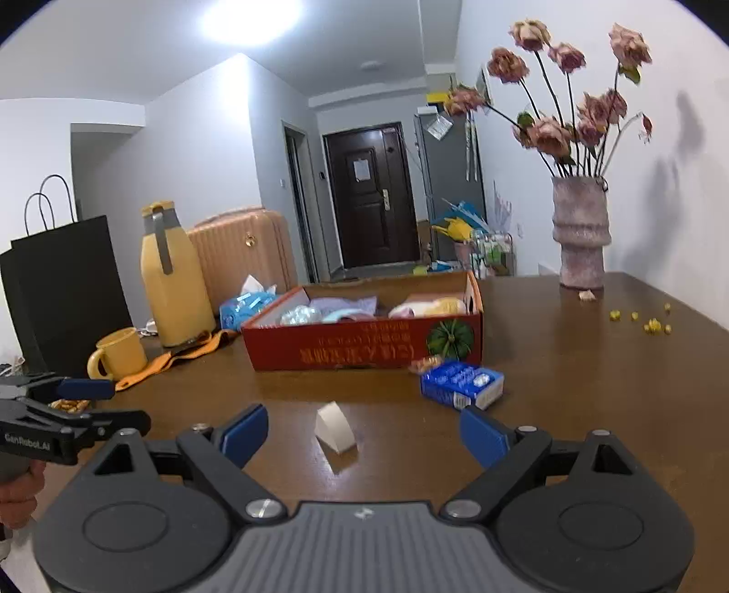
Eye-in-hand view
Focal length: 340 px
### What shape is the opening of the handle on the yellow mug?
A rounded loop

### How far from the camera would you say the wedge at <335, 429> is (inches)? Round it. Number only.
11

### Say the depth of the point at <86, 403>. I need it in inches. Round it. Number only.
17

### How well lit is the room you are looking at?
Brightly lit

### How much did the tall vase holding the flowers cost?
I can't tell what the vase cost from a photo.

